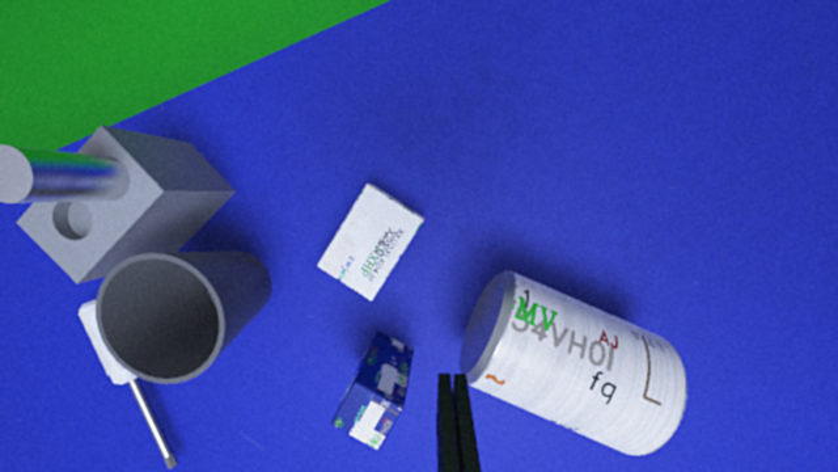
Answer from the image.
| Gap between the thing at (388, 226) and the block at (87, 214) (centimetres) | 8 centimetres |
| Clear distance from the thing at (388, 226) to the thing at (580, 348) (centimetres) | 6 centimetres |
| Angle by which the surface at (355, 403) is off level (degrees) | 0 deg |
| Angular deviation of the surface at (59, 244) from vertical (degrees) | 89 deg |
